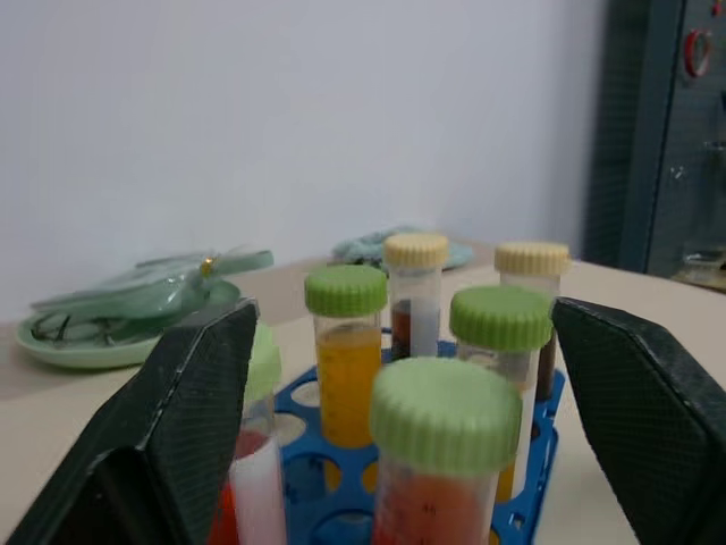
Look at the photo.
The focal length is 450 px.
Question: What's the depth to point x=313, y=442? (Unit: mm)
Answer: around 194 mm

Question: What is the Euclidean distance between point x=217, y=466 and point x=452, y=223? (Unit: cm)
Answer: around 80.0 cm

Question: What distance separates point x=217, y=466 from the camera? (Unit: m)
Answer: around 0.072 m

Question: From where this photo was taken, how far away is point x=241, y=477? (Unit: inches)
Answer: around 5.1 in

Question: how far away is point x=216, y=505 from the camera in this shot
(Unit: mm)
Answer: around 72 mm

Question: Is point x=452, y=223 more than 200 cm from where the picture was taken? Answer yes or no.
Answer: no

